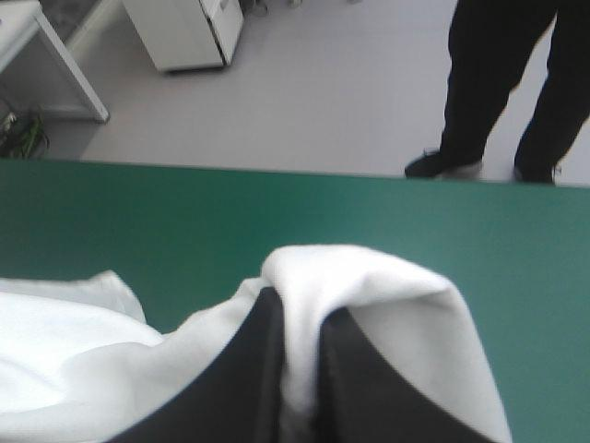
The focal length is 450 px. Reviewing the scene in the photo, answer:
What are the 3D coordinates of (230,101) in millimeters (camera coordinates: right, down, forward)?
(-304, -474, 2203)

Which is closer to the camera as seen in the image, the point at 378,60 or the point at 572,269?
the point at 572,269

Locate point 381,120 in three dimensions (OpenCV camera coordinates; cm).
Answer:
(36.4, -33.2, 190.1)

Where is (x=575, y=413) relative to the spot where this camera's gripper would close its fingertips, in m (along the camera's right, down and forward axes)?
(0.283, 0.184, 0.340)

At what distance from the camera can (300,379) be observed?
0.096 metres

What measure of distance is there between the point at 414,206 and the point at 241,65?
191.9cm

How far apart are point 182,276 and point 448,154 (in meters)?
1.132

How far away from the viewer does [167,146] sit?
2101 mm

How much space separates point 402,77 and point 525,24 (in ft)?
3.436

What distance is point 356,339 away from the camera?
91 mm

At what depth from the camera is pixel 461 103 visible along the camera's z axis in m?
1.271

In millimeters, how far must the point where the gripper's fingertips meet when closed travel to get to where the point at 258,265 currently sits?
526

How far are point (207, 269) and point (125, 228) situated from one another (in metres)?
0.177

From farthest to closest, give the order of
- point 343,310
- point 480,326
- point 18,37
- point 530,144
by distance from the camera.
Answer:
1. point 18,37
2. point 530,144
3. point 480,326
4. point 343,310

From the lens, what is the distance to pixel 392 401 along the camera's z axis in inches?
2.77

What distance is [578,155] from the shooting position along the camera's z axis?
5.106ft

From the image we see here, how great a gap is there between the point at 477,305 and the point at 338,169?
125.7 centimetres

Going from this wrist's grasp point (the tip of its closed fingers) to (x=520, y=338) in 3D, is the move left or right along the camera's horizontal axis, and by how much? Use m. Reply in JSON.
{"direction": "right", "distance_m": 0.253}

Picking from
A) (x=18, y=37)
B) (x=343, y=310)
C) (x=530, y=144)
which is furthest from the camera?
(x=18, y=37)

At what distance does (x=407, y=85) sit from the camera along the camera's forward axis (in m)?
2.000

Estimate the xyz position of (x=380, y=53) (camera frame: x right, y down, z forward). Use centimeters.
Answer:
(41.2, -69.6, 218.0)

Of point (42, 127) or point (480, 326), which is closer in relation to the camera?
point (480, 326)

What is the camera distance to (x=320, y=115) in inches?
78.65

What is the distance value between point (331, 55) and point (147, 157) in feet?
3.316

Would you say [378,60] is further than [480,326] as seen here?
Yes

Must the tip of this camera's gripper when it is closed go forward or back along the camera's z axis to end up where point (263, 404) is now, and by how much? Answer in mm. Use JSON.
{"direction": "back", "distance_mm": 53}

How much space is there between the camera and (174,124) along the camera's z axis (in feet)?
7.190
